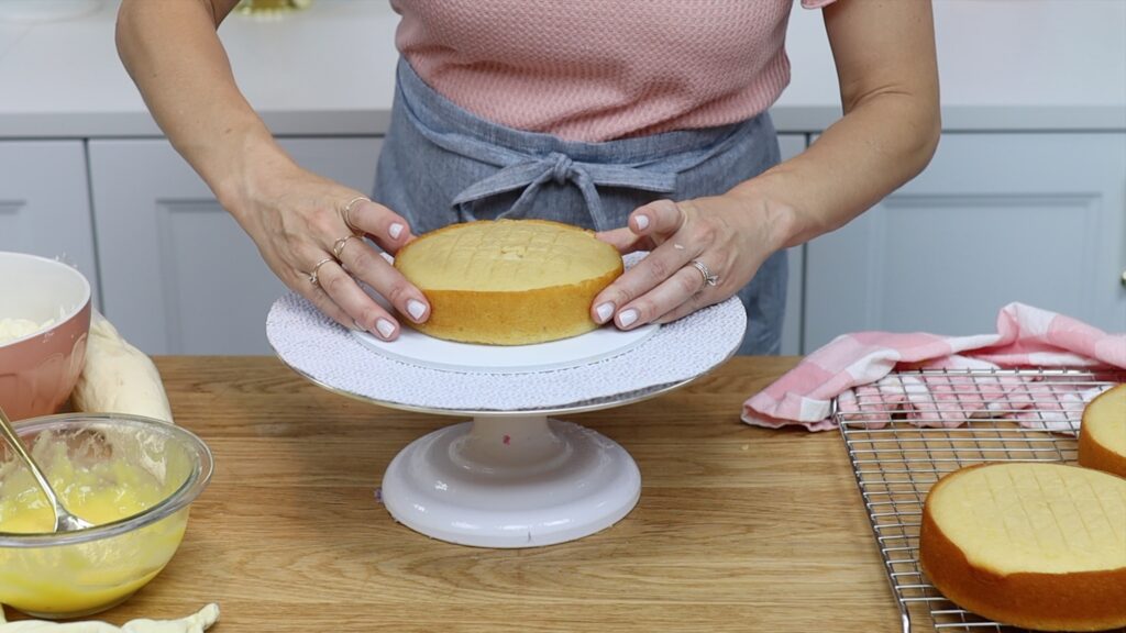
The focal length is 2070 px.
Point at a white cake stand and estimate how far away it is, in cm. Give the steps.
Location: (507, 419)
Opposite edges: (280, 358), (726, 358)
Apparent span = 726 - 280 = 446 px
Real span ~ 28.1 cm
Depth = focal length * real span / apparent span = 2070 * 28.1 / 446 = 130.4 cm
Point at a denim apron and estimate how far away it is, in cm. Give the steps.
Location: (569, 178)
Opposite edges: (383, 144), (785, 256)
Apparent span = sqrt((785 - 383)**2 + (256 - 144)**2) = 417 px
Real span ~ 33.3 cm
Depth = focal length * real span / apparent span = 2070 * 33.3 / 417 = 165.3 cm
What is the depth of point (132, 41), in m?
1.583
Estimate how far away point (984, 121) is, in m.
2.086
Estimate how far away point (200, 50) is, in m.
1.554
